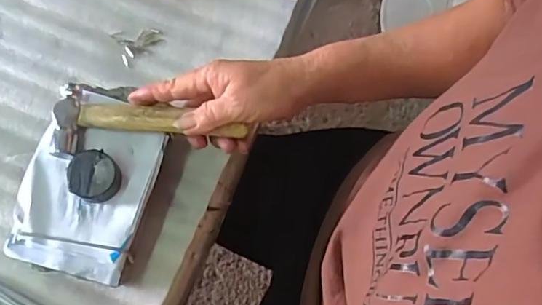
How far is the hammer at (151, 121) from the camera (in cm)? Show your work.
Edge pixels: (55, 142), (249, 125)
Actual size across the view ~ 16.1 cm
Size in pixels = sqrt((249 - 55)**2 + (142 - 125)**2) = 195 px
Focal length ~ 510 px
Distance = focal length * actual size / size in pixels = 510 * 16.1 / 195 = 42.1 cm
